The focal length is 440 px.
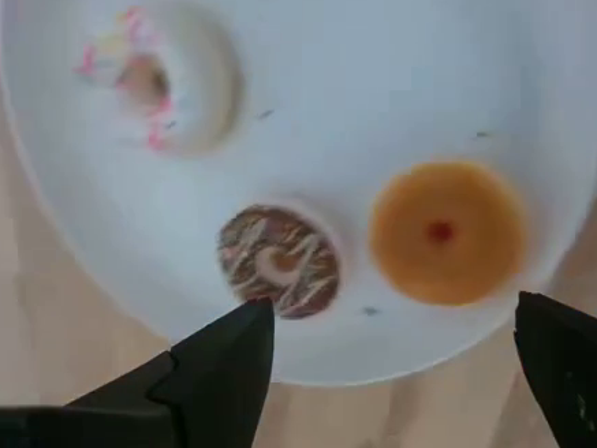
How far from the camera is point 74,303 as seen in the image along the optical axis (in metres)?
0.234

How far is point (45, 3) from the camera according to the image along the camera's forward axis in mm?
158

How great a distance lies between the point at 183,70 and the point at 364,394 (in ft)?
0.503

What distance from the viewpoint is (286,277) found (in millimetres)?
165

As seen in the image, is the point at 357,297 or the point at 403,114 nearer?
the point at 403,114

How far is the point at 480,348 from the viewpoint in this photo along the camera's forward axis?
17.2cm

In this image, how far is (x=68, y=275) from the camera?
0.744 feet

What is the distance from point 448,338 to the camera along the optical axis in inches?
6.15

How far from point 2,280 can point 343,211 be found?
0.621ft

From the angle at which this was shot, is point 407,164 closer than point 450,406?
Yes

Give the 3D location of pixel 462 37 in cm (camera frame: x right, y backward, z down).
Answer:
(4.9, -12.7, -5.6)

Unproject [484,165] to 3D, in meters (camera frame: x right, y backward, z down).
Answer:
(0.060, -0.137, -0.019)

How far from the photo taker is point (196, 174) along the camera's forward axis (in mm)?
176

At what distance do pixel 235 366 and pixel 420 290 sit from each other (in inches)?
3.16

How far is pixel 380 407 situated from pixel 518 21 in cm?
16.6

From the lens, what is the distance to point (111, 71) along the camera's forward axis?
152mm

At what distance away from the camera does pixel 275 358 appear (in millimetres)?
183

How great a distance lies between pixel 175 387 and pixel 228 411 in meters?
0.017

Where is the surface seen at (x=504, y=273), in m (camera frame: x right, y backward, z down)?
(0.067, -0.136, 0.016)

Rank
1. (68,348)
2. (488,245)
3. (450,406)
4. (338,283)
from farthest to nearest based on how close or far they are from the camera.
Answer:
1. (68,348)
2. (450,406)
3. (338,283)
4. (488,245)

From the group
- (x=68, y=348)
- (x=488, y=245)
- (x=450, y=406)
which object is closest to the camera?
(x=488, y=245)

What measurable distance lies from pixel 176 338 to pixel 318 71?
12.3cm

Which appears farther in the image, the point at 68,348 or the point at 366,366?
the point at 68,348
